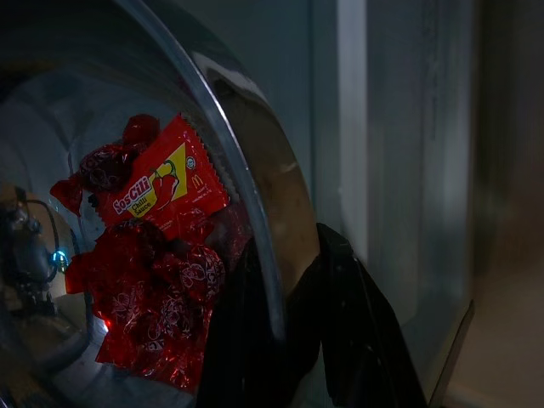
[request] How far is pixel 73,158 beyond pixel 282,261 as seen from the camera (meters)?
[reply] Along the optical axis, pixel 73,158 is offset behind pixel 282,261 by 0.091 m.
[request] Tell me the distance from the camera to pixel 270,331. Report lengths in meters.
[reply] As far as I can tell, pixel 270,331 is 0.069 m from the camera.
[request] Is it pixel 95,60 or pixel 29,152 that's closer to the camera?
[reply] The nearer to the camera, of pixel 95,60 and pixel 29,152, is pixel 95,60.
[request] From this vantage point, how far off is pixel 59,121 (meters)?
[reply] Looking through the camera, pixel 59,121 is about 0.152 m away.
